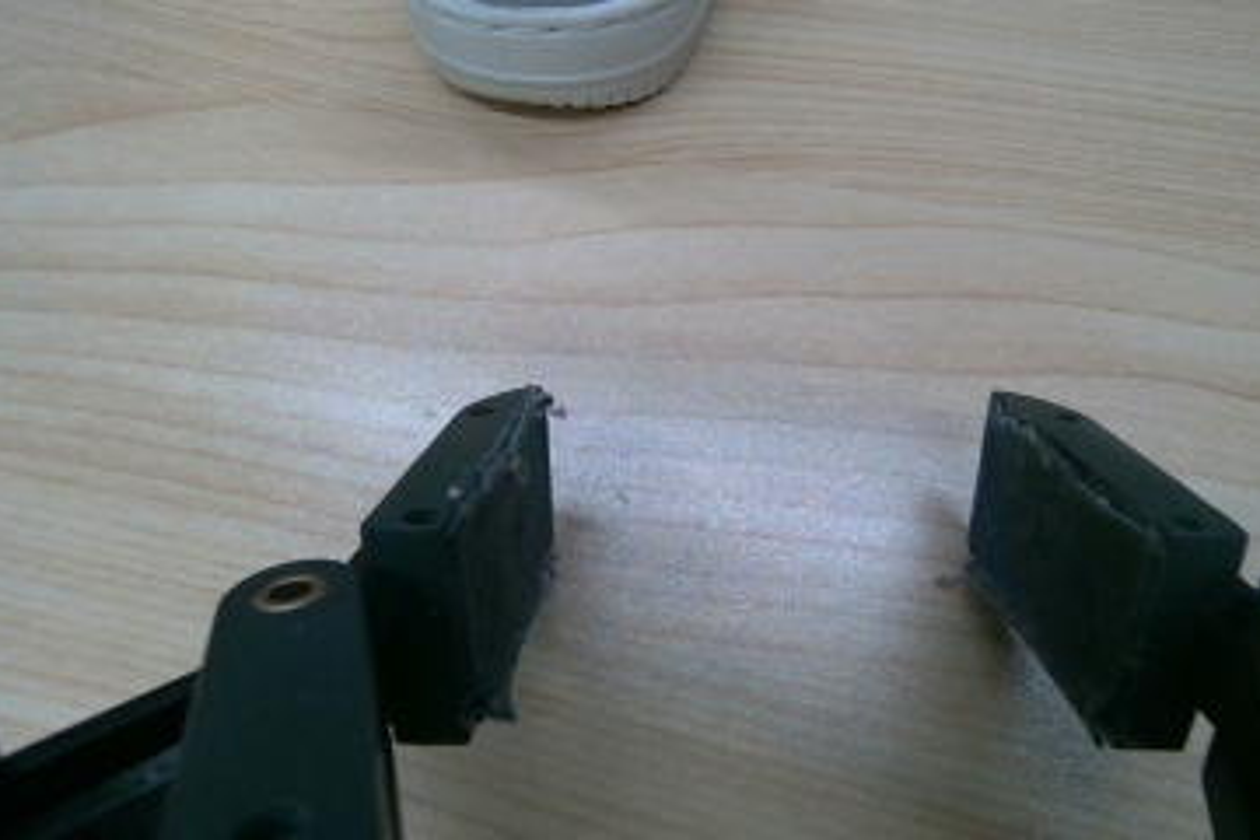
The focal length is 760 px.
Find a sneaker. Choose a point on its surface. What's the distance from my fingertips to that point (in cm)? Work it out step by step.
Where the fingertips would meet: pixel (762, 463), depth ≈ 11.2 cm
Sneaker: pixel (561, 54), depth ≈ 13.7 cm
Forward = object depth - fingertip depth = 13.7 - 11.2 = 2.5 cm
Right of the fingertips ≈ -3.4 cm
Down from the fingertips ≈ -7.3 cm
Straight-line distance = √(forward² + right² + down²) = √(2.5² + (-3.4)² + (-7.3)²) = 8.4 cm
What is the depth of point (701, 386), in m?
0.120
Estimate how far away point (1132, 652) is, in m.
0.065
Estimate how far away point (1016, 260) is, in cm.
13.3
